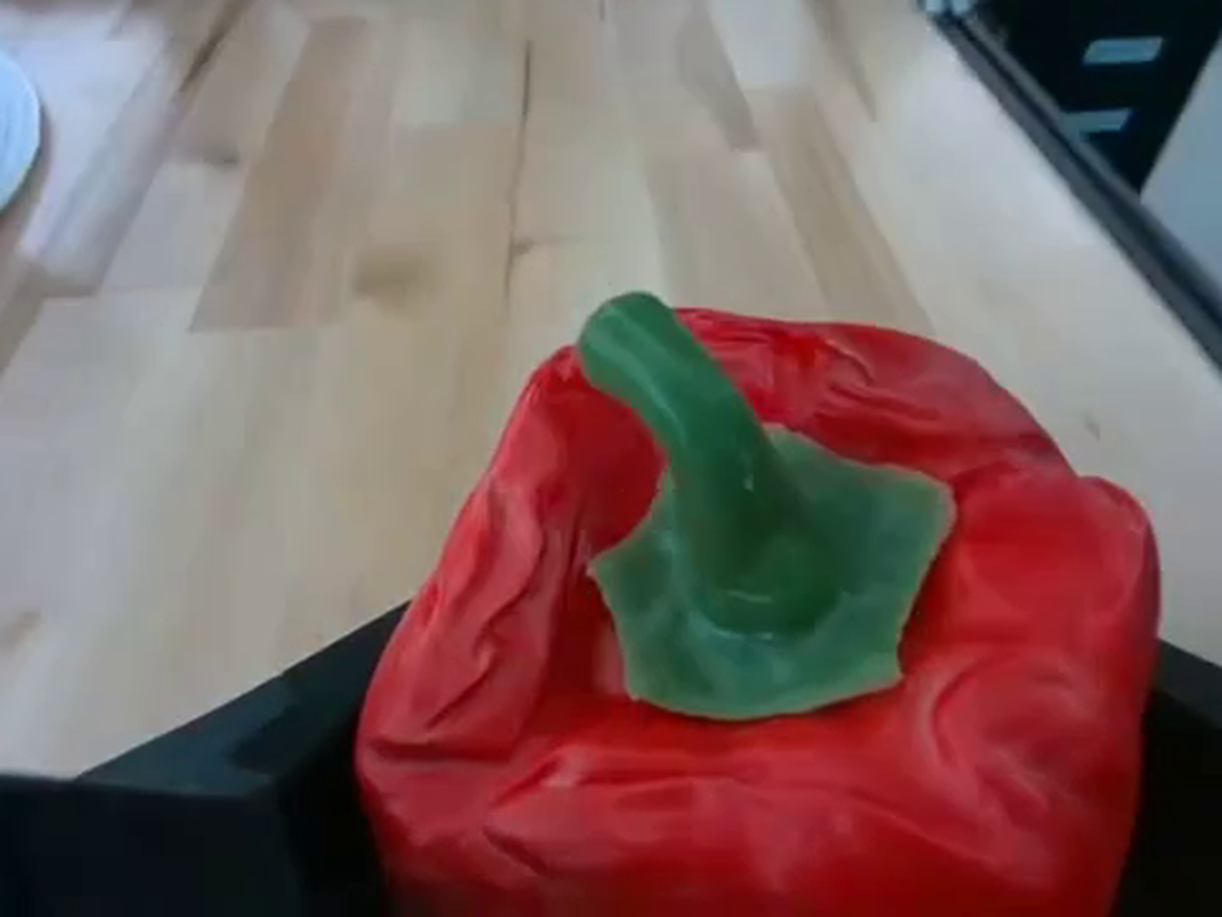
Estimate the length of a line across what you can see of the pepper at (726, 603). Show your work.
Real span ≈ 6.6 cm
Opposite edges: (416, 603), (1157, 603)
Span in pixels = 1157 − 416 = 741 px
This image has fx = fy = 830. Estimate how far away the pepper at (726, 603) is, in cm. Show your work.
Depth = focal length × real span / span in pixels = 830 × 6.6 / 741 = 7.4 cm
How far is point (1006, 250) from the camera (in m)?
0.276
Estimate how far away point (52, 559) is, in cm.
18.5
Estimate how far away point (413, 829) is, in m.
0.064
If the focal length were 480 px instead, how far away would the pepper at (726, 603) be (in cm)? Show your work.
Depth = focal length × real span / span in pixels = 480 × 6.6 / 741 = 4.3 cm
